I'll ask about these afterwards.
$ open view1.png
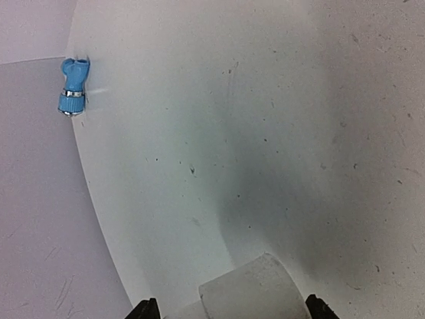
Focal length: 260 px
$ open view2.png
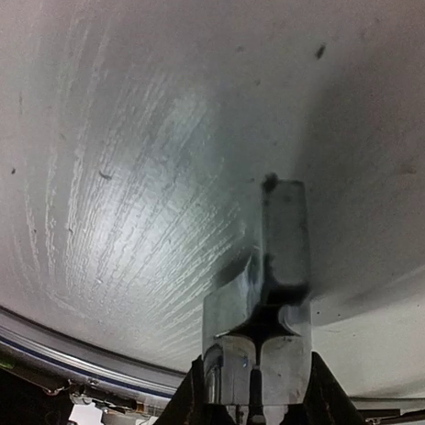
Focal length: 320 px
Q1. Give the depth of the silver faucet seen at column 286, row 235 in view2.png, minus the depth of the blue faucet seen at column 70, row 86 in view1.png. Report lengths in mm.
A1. -231

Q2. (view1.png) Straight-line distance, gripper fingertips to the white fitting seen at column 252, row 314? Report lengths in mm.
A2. 21

